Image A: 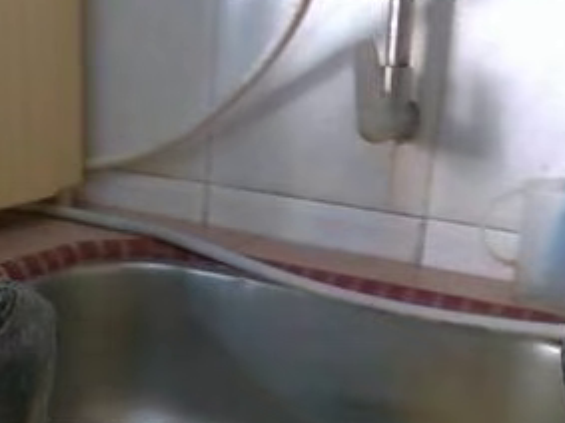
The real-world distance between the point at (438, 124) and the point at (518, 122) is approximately 58 mm.
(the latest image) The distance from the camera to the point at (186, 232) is 681 mm.
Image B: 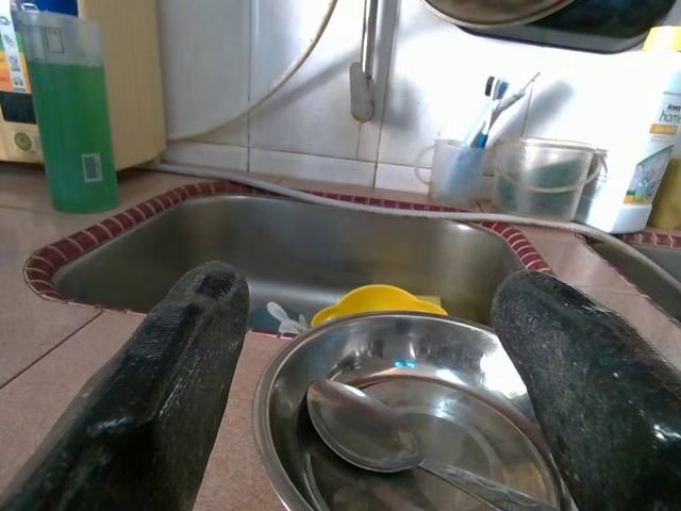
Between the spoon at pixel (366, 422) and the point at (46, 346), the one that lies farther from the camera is the point at (46, 346).
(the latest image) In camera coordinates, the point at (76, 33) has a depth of 373 mm.
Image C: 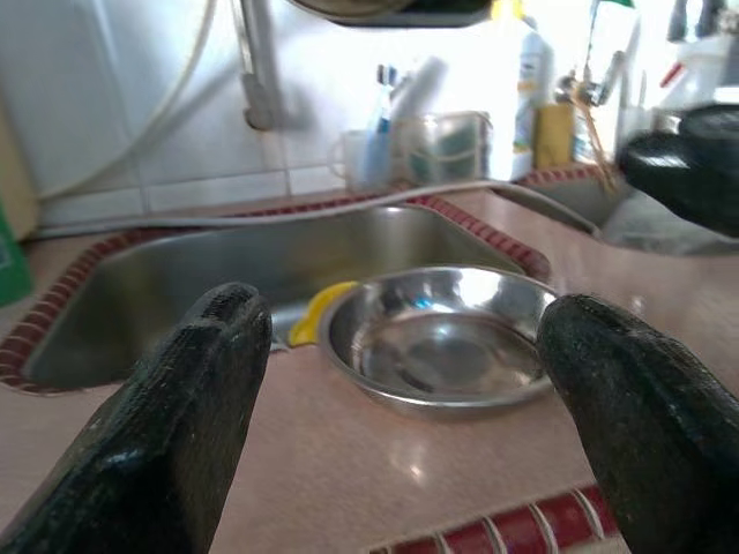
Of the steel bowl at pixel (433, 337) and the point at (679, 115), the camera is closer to the point at (679, 115).
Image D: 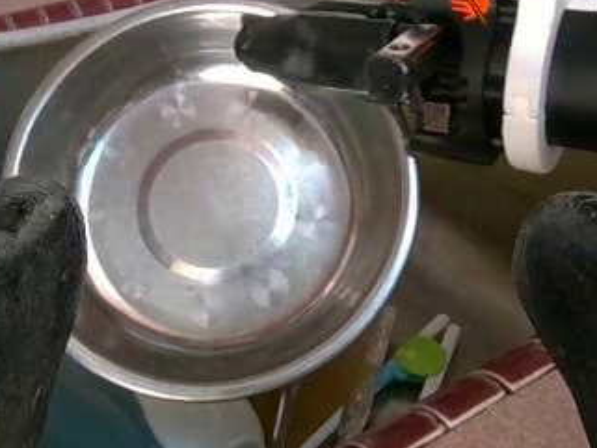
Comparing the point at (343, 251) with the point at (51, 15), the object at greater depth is the point at (51, 15).
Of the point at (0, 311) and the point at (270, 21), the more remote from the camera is the point at (270, 21).
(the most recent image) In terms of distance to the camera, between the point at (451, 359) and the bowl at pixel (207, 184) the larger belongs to the point at (451, 359).
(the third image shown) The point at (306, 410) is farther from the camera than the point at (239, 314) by 155 mm.
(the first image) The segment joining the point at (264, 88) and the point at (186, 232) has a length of 136 mm.
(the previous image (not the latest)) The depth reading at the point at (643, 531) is 69 mm.
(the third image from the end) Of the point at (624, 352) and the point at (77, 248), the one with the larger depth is the point at (77, 248).
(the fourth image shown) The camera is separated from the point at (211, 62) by 285 mm.
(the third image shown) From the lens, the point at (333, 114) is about 655 mm away.
